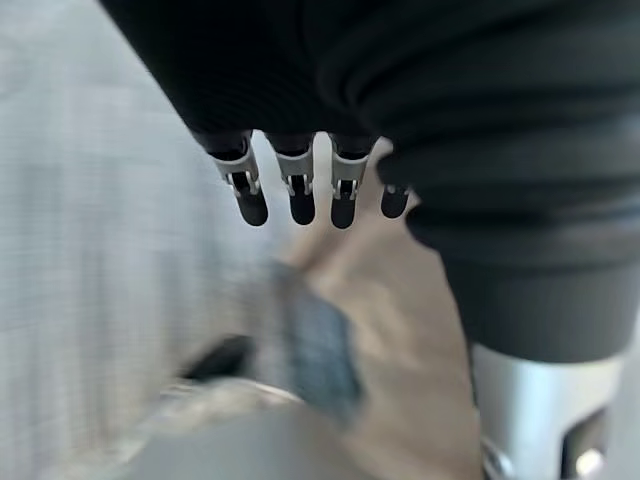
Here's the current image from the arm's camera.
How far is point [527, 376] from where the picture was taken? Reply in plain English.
Measured from the camera, point [527, 376] is 6.8 centimetres away.

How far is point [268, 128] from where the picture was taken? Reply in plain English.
Measured from the camera, point [268, 128] is 9.4 centimetres away.

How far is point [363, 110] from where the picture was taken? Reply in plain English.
Measured from the camera, point [363, 110] is 6.8 centimetres away.

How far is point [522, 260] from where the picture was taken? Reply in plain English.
Measured from the camera, point [522, 260] is 5.8 centimetres away.

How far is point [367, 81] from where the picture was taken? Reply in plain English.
Measured from the camera, point [367, 81] is 6.1 centimetres away.

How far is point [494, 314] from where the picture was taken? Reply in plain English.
Measured from the camera, point [494, 314] is 6.8 centimetres away.

